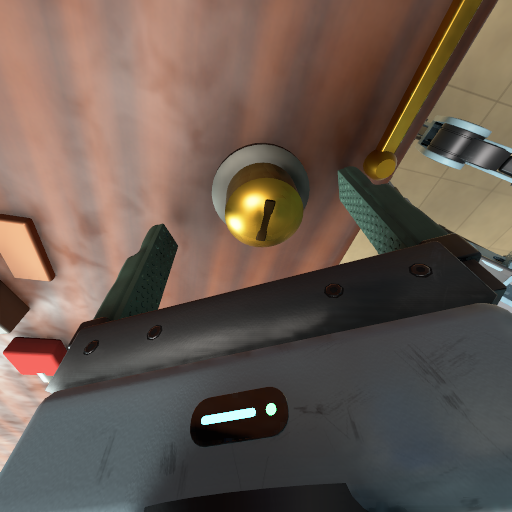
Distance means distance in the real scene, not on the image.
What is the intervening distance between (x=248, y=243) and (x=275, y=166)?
5.1 cm

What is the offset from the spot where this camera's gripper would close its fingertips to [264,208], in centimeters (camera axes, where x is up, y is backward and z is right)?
(-0.2, 1.7, 0.8)

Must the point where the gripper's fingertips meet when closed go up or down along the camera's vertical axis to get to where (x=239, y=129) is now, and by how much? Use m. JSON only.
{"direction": "up", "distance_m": 0.047}

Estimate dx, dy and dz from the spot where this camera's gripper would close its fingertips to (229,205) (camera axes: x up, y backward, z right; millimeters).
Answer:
(1, 14, -12)

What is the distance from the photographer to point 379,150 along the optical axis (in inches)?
5.80

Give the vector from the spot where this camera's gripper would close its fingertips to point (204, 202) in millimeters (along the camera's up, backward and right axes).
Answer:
(10, -19, -34)

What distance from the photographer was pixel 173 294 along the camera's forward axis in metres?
0.23

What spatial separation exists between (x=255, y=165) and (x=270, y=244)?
50 millimetres

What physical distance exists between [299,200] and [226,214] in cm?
4.4

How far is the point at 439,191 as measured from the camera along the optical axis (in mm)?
1124

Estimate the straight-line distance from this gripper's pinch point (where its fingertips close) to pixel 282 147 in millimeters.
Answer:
44

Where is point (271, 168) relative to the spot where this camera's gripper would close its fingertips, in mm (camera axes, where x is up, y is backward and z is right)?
(24, 9, 13)

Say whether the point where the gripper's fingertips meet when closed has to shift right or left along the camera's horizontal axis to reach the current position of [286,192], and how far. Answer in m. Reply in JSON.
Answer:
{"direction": "right", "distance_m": 0.020}

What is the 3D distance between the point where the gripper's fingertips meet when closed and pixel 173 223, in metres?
0.07

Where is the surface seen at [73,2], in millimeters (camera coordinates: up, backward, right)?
(112, -104, -81)

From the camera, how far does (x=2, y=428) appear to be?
432mm

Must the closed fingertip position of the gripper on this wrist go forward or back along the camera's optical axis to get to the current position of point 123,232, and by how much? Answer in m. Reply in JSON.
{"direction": "forward", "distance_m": 0.031}

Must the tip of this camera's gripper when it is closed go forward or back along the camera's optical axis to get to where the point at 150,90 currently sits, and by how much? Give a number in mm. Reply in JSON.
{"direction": "back", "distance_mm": 24}

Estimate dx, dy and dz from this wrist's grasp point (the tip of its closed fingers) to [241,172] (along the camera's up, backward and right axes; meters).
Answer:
(0.023, 0.005, -0.005)

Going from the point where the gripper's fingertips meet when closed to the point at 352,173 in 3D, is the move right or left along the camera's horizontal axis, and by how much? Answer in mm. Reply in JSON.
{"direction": "right", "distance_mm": 55}
